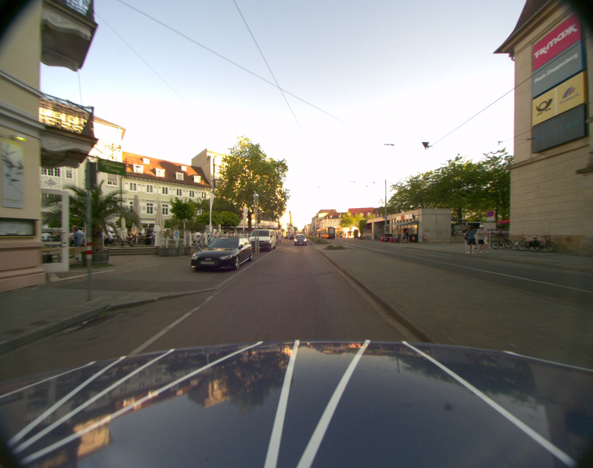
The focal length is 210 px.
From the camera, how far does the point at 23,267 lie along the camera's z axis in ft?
18.2

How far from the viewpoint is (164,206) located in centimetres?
3924

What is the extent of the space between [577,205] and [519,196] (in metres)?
3.64

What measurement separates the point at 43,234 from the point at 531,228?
2727 cm

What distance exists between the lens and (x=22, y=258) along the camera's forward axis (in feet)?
18.0

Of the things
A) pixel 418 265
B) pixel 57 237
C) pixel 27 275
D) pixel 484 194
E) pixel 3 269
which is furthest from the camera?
pixel 484 194

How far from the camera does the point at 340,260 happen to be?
11042 mm

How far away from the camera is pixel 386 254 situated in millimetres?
14705

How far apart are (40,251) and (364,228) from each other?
54.6 meters

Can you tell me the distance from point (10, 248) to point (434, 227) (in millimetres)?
34314

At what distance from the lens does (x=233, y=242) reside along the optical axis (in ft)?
33.1

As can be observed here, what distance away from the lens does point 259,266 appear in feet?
35.6

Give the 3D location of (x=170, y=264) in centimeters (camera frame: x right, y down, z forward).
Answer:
(-668, 147, 1092)

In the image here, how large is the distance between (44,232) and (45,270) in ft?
3.98

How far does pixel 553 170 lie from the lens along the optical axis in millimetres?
14415

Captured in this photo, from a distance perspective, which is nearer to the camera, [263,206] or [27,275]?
[27,275]

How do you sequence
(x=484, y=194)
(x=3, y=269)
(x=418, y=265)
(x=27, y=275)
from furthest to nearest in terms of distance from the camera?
(x=484, y=194) > (x=418, y=265) > (x=27, y=275) > (x=3, y=269)

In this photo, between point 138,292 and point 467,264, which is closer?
point 138,292

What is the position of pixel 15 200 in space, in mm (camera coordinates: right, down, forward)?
(-7282, -919, 5377)

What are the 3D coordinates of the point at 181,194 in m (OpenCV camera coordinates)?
(-22.84, -8.29, 41.13)

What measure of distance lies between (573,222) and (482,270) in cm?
1162

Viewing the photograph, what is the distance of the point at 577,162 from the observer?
13126 mm

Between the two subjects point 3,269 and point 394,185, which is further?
point 394,185
